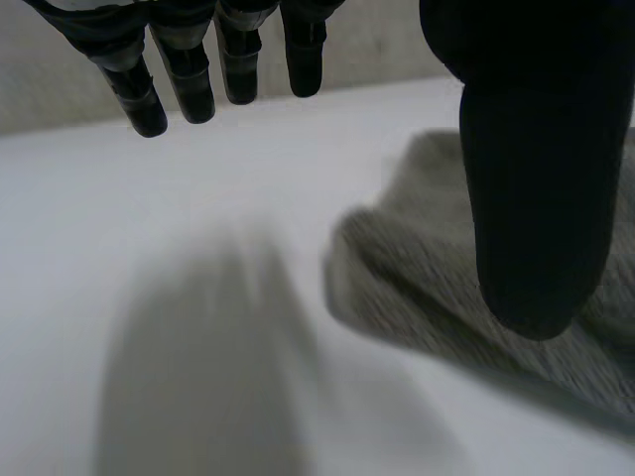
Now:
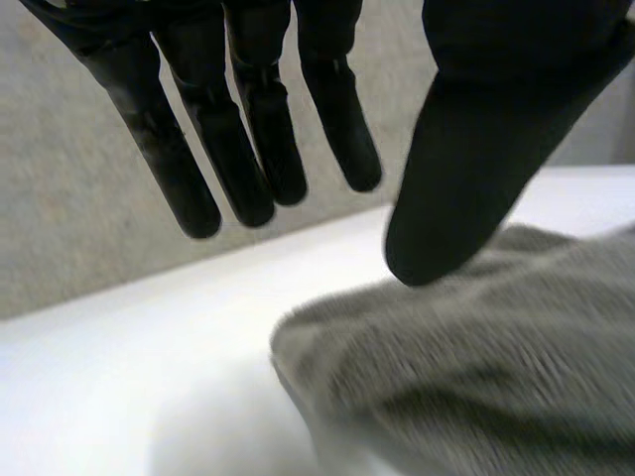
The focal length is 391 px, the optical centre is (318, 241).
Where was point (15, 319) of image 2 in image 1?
[25, 135]
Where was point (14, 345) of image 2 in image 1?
[28, 158]
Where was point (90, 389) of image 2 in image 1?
[110, 204]
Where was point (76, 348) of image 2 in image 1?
[92, 169]
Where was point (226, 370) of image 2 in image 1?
[243, 206]
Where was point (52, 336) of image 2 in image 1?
[66, 155]
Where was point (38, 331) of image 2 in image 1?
[51, 149]
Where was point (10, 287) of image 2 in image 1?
[18, 99]
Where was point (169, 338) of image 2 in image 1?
[185, 172]
